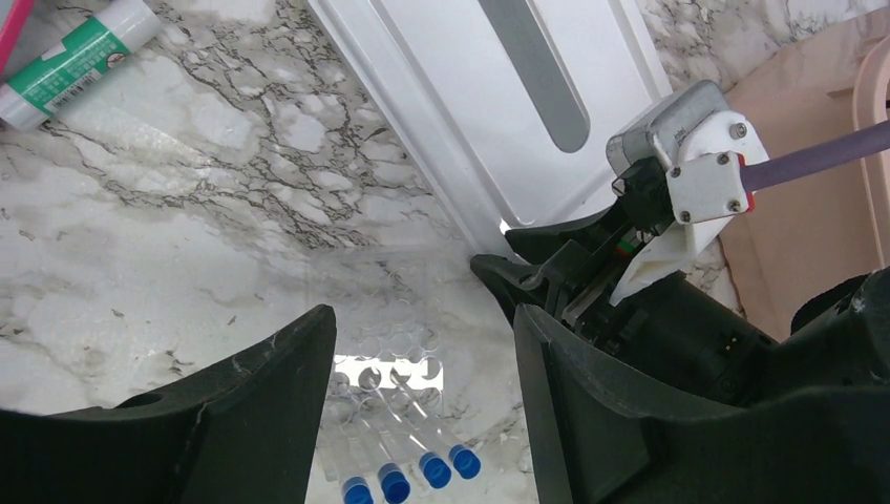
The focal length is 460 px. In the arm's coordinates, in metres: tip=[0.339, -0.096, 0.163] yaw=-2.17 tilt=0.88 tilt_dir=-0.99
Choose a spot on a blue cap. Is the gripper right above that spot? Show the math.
Blue cap: pixel (465, 461)
Going straight down, the gripper lands at: (336, 269)
Offset right in the picture: about 0.050 m
Offset up in the picture: about -0.098 m
Picture right, in the arm's axes = (cos(yaw), sin(yaw)) = (cos(-2.17), sin(-2.17)) = (-0.564, -0.826)
Picture up, in the arm's axes = (-sin(yaw), cos(yaw)) = (0.826, -0.564)
Move = offset right * picture right + offset up * picture up = 0.050 * (-0.564, -0.826) + (-0.098) * (0.826, -0.564) = (-0.109, 0.014) m
Target = tip + move = (0.339, -0.096) + (-0.109, 0.014) = (0.230, -0.082) m
Length of the move = sqrt((-0.109)^2 + 0.014^2) = 0.110 m
Lined up (within 0.02 m)? 0.110 >= 0.02, so no
